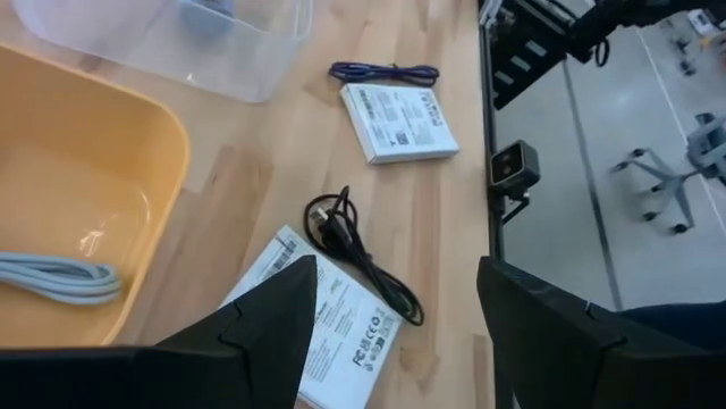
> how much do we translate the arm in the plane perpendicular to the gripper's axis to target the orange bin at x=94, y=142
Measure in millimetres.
left: 166; up: 19
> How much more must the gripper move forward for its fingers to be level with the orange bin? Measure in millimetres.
112
